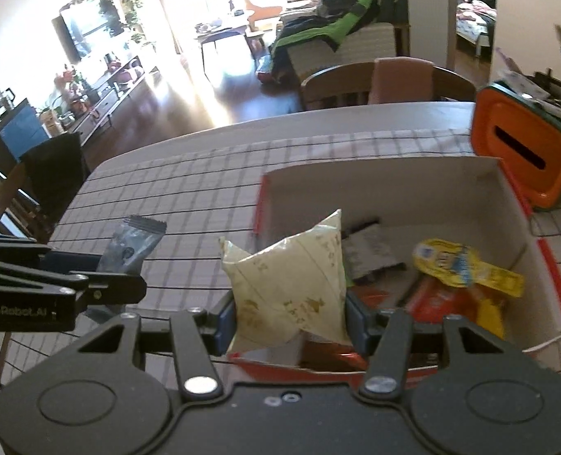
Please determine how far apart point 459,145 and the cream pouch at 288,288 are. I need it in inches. ~19 inches
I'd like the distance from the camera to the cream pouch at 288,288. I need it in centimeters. ~12 centimeters
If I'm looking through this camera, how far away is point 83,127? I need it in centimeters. ~237 centimeters
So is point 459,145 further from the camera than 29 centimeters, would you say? yes
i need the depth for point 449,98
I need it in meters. ~0.63 meters
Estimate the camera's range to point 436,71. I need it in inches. ~24 inches
